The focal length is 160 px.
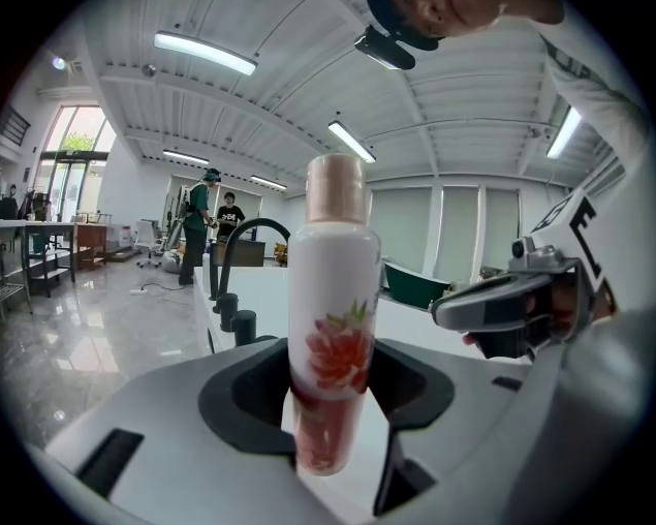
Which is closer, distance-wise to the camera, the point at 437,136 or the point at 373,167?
the point at 437,136

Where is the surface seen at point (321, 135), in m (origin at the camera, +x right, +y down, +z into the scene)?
(-0.119, -2.512, 2.562)

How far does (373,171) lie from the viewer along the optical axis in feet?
11.978

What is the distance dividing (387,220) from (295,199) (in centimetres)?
342.7

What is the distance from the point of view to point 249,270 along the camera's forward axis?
1.123m

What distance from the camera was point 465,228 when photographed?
8.487ft

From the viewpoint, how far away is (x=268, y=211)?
217.46 inches

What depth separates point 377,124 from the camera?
2.012 metres

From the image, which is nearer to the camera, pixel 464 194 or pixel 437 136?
pixel 437 136

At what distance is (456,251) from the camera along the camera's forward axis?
2.721 metres

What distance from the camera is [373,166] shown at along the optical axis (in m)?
3.452

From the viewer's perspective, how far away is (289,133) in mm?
2305

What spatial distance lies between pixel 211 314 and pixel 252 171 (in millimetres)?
5401

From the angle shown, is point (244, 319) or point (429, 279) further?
point (429, 279)

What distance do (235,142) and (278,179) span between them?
1.794 m

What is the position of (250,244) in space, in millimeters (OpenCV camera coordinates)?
(-1064, -248, 1991)

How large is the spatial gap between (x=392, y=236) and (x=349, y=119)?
2708mm
